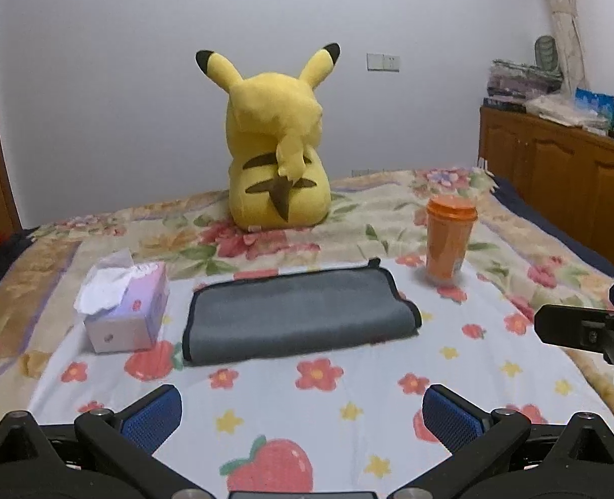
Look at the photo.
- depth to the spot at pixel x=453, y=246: 526 mm.
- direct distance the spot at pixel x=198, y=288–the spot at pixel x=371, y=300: 266 mm.
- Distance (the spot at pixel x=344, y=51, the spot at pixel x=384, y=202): 1036 mm.
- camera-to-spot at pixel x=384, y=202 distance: 954 mm.
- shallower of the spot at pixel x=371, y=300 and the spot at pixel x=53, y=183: The spot at pixel x=371, y=300.
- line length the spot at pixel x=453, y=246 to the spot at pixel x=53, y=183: 1810 mm.
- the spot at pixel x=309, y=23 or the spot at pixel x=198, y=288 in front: The spot at pixel x=198, y=288.
